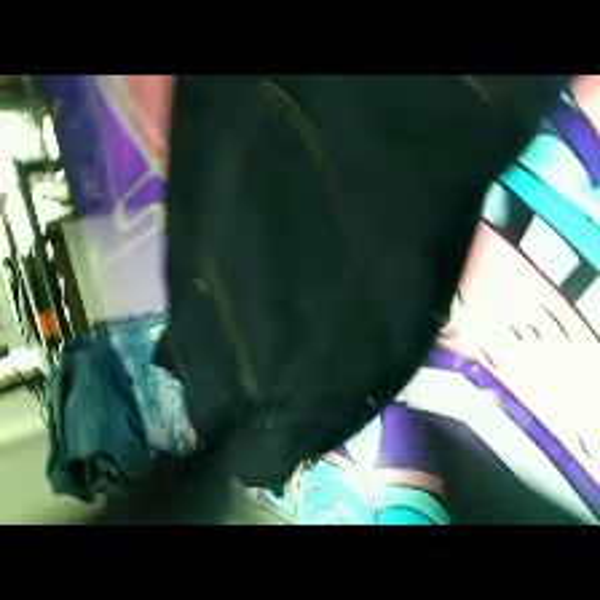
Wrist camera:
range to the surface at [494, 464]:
275 millimeters.
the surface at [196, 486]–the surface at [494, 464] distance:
202 millimeters.
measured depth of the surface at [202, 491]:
110 millimeters.
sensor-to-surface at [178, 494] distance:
109 millimeters.
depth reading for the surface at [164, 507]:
104 millimeters.
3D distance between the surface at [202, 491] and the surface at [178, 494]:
4 millimeters.
